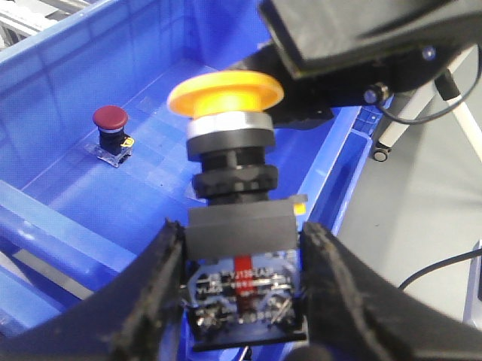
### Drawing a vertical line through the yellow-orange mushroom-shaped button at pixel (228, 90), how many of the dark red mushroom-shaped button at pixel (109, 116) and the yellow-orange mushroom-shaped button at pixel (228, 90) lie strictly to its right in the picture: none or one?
none

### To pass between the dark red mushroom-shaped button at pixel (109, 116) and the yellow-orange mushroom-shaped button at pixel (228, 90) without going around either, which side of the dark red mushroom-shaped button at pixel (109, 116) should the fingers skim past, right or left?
right

